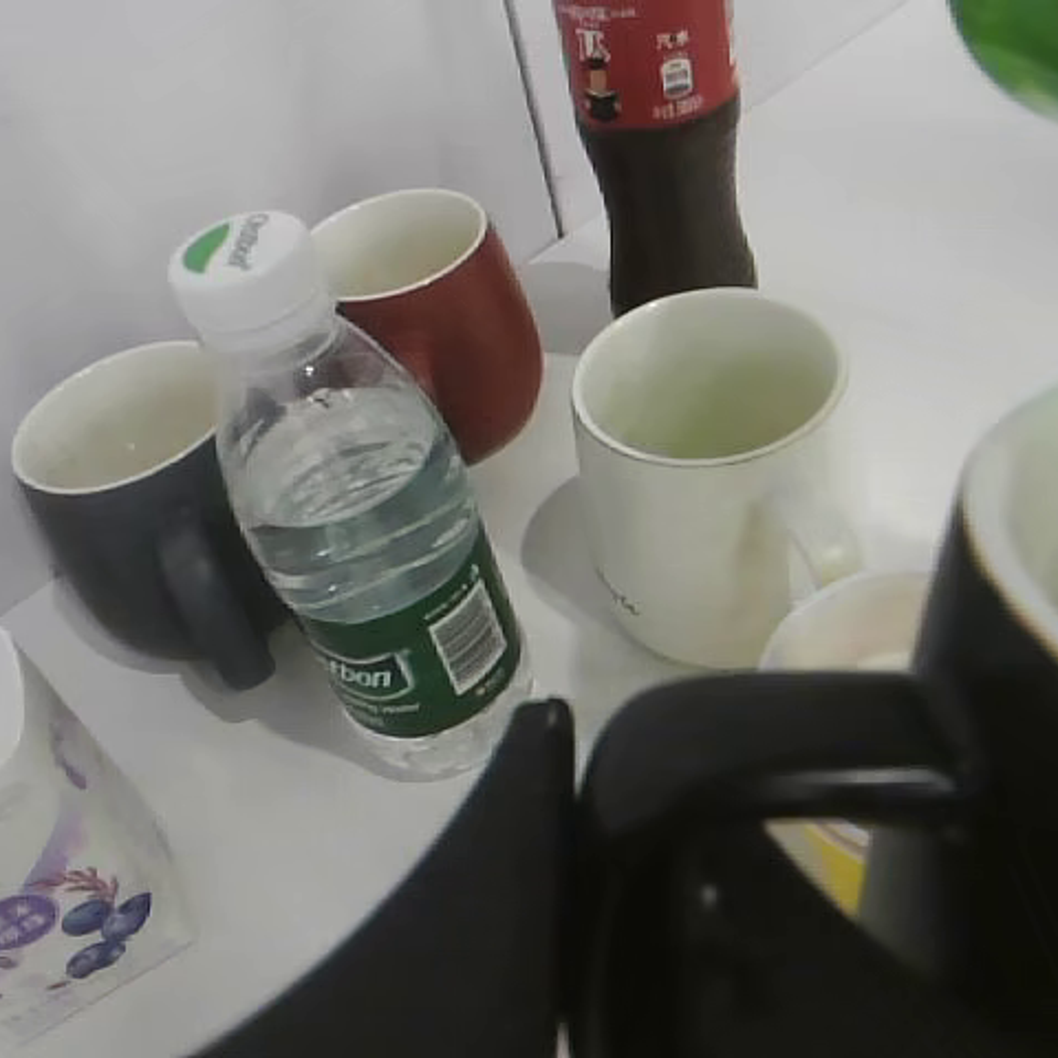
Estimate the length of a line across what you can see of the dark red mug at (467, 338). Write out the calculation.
Physical span ~ 10.7 cm
Edges: (369, 199), (526, 423)
Apparent span = sqrt((526 - 369)**2 + (423 - 199)**2) = 274 px
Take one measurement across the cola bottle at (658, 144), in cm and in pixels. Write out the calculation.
Physical span ~ 5.4 cm
Edges: (588, 158), (738, 130)
Apparent span = sqrt((738 - 588)**2 + (158 - 130)**2) = 153 px
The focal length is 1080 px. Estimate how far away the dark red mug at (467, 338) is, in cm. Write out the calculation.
Distance from the camera = focal length * physical span / apparent span = 1080 * 10.7 / 274 = 42.2 cm
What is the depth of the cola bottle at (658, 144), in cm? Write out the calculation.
Distance from the camera = focal length * physical span / apparent span = 1080 * 5.4 / 153 = 38.1 cm
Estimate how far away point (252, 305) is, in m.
0.228
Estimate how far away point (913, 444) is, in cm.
39.5
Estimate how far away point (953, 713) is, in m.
0.086
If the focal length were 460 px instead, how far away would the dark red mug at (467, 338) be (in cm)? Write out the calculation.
Distance from the camera = focal length * physical span / apparent span = 460 * 10.7 / 274 = 18.0 cm
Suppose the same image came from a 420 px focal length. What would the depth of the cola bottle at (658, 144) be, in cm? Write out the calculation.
Distance from the camera = focal length * physical span / apparent span = 420 * 5.4 / 153 = 14.8 cm
